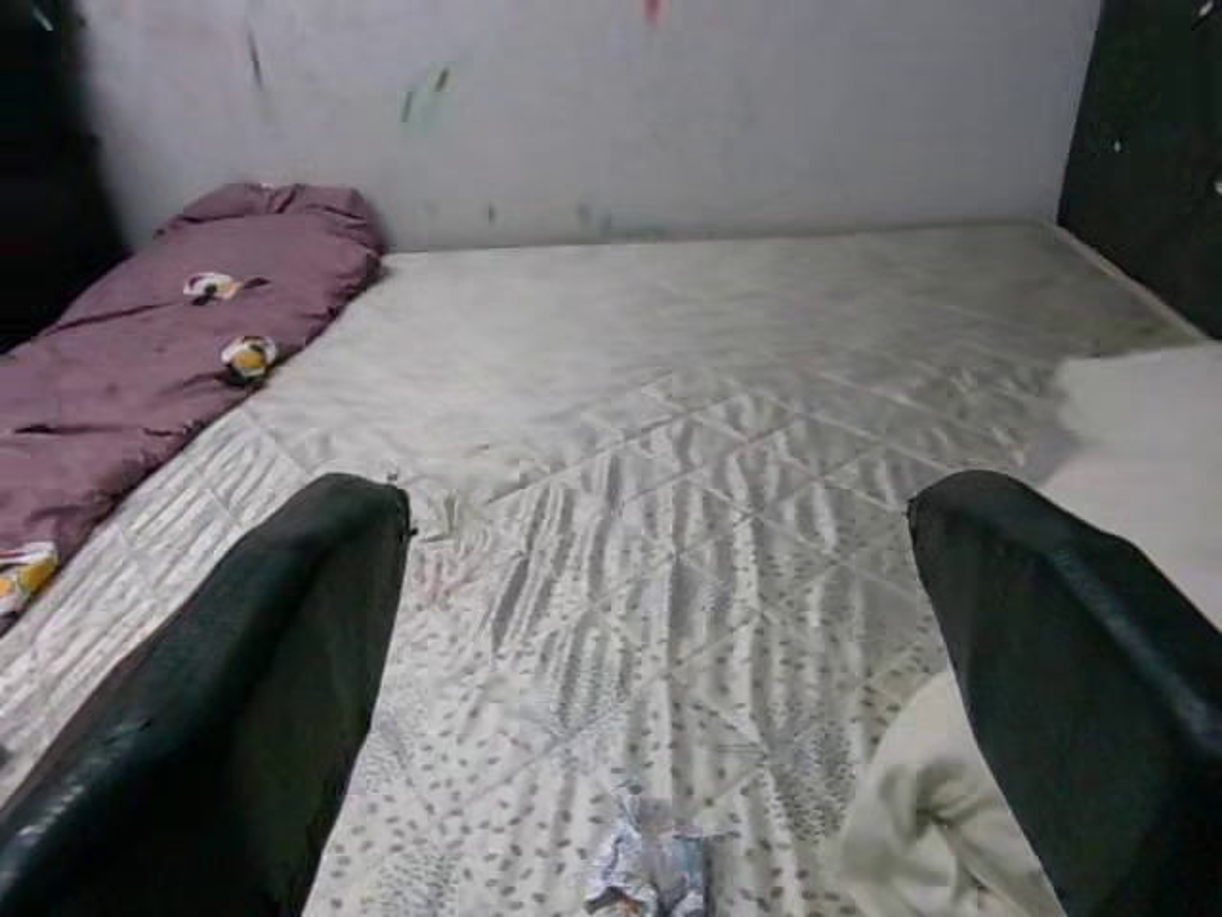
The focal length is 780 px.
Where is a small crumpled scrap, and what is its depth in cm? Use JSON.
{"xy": [650, 860], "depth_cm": 43.8}
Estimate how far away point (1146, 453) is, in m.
0.515
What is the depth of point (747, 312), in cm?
111.4
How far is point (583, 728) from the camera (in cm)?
54.3
